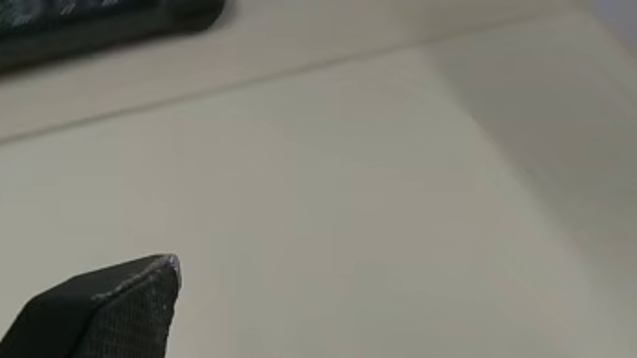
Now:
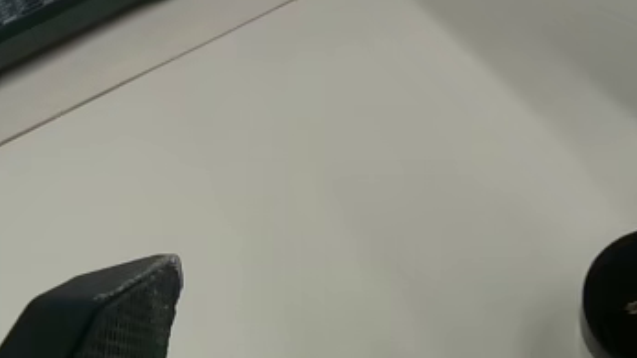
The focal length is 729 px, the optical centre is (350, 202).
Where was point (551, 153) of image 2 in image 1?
[576, 288]
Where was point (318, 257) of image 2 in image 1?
[303, 352]
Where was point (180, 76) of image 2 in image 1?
[189, 117]
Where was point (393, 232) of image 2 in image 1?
[392, 340]
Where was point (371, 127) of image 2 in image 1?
[385, 218]
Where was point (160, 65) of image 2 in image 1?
[170, 101]
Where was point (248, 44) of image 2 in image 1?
[268, 101]
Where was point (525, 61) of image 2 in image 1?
[560, 182]
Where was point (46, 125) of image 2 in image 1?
[34, 138]
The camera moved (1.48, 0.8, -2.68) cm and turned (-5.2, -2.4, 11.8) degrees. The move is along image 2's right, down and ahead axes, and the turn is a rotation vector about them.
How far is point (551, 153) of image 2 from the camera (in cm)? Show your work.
Match in image 1: (576, 288)
Lens distortion: small
Without the rotation = (576, 288) rotated by (5.2, 2.4, -11.8) degrees = (615, 171)
Shift in x = 615 - 551 = 64 px
Pixels from centre = 615 - 350 = 265 px
Depth = (focal length * move right - pixels from centre * move ahead) / shift = (729 * 1.48 - 265 * (-2.68)) / 64 = (1078.92 - (-710.2)) / 64 = 1789.12 / 64 = 28.0 cm
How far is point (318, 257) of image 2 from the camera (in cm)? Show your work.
Match in image 1: (303, 352)
Lens distortion: small
Without the rotation = (303, 352) rotated by (5.2, 2.4, -11.8) degrees = (358, 288)
Shift in x = 358 - 318 = 40 px
Pixels from centre = 358 - 350 = 8 px
Depth = (focal length * move right - pixels from centre * move ahead) / shift = (729 * 1.48 - 8 * (-2.68)) / 40 = (1078.92 - (-21.44)) / 40 = 1100.36 / 40 = 27.5 cm
